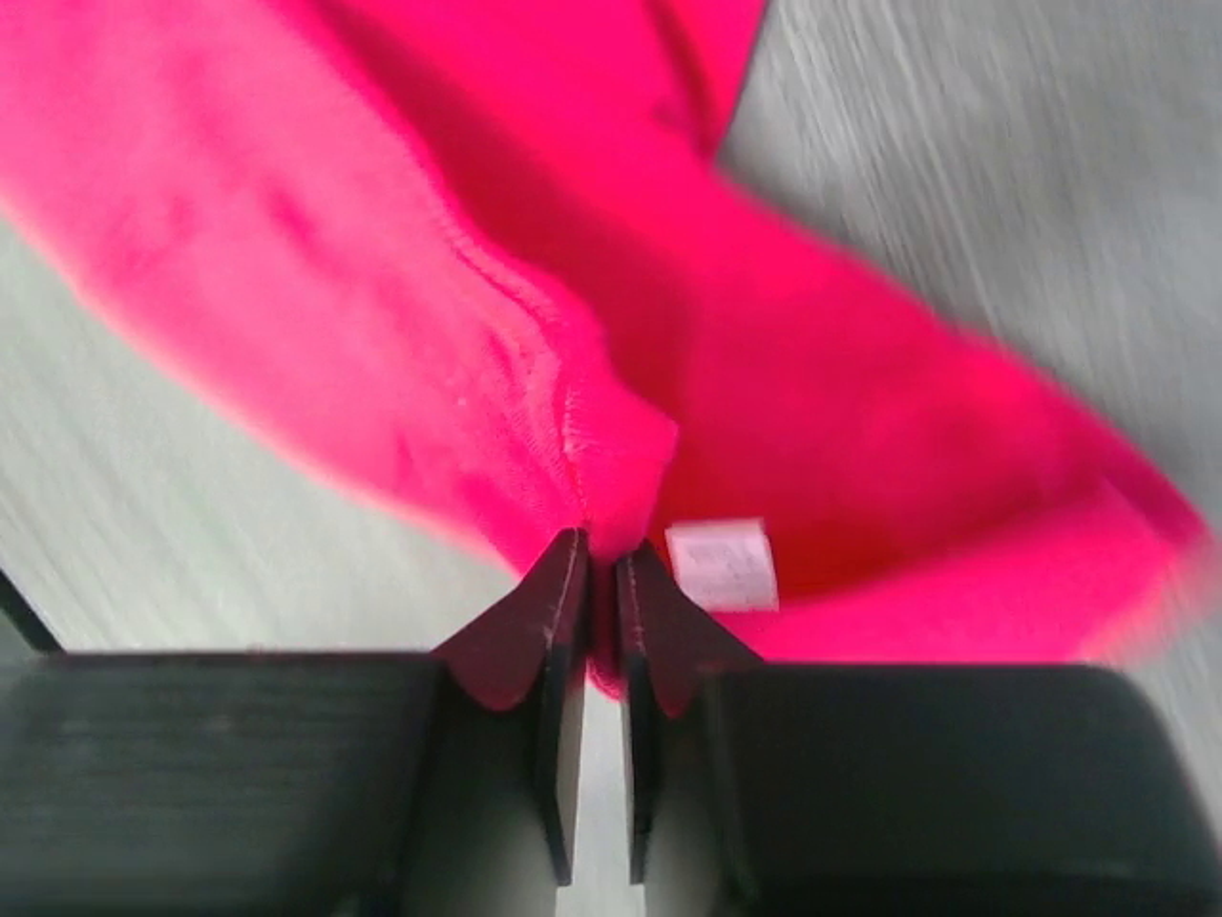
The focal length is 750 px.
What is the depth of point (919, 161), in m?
0.178
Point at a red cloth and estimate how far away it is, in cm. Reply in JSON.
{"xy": [440, 237], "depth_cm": 20.0}
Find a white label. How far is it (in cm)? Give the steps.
Location: (718, 558)
Edge pixels: (720, 523), (725, 611)
Size in pixels = √((725 - 720)² + (611 - 523)²) = 88 px
Physical size ≈ 2.7 cm
Depth = focal length · physical size / size in pixels = 750 · 2.7 / 88 = 23.0 cm
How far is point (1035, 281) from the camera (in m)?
0.182
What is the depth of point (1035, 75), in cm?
16.5
